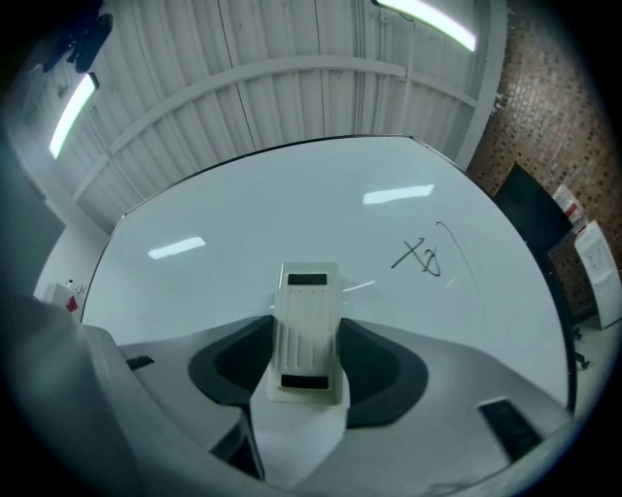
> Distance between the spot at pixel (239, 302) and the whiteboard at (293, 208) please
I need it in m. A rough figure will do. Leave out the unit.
0.14
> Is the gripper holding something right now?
Yes, it is.
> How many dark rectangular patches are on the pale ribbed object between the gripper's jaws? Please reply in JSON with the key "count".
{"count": 2}
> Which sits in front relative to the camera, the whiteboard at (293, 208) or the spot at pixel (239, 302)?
spot at pixel (239, 302)
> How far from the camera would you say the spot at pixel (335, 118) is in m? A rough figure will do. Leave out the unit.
1.10
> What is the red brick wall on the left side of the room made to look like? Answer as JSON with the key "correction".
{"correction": "The brick wall is on the right side of the photo, not the left."}
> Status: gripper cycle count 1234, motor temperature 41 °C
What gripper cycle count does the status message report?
1234 cycles
